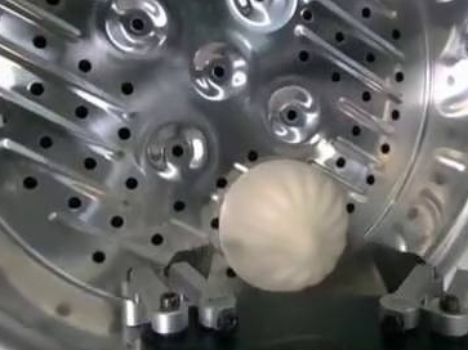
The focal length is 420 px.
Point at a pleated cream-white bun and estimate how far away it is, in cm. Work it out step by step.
Location: (284, 218)
Endpoints: (219, 225), (347, 225)
Size in the image = 347 - 219 = 128 px
Real size: about 7.1 cm
Distance = focal length * real size / size in the image = 420 * 7.1 / 128 = 23.3 cm
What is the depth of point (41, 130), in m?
0.22
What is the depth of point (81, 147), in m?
0.23
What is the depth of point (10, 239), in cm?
21.6
